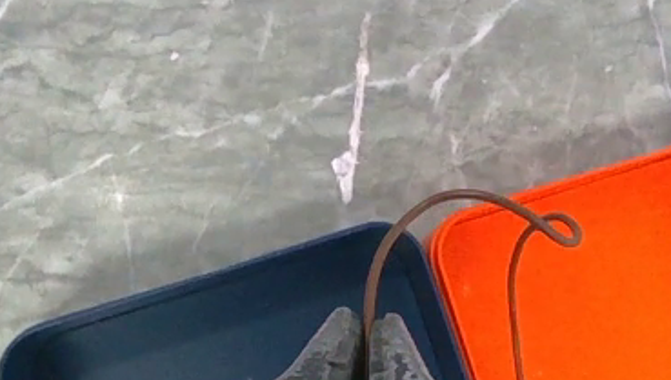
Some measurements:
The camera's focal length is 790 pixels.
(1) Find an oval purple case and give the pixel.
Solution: No oval purple case visible
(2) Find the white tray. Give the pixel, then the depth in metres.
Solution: No white tray in view
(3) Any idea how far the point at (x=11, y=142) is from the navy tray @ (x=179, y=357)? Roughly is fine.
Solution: ~0.13 m
